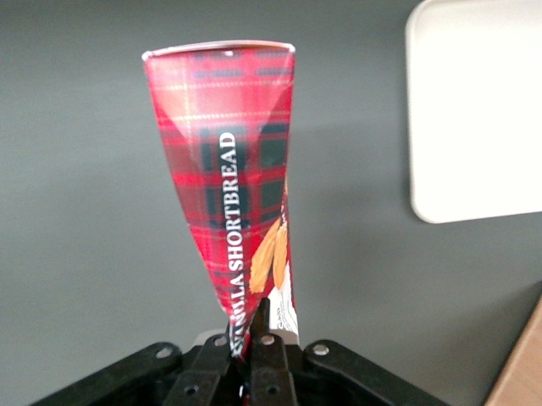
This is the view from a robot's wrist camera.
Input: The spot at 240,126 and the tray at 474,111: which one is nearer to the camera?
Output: spot at 240,126
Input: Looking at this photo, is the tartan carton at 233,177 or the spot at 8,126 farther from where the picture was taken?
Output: spot at 8,126
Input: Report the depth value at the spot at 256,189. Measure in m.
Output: 0.091
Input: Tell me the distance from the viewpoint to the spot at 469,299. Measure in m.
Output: 0.456
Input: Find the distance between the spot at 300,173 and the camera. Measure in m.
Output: 0.413
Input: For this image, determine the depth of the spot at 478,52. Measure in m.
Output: 0.387
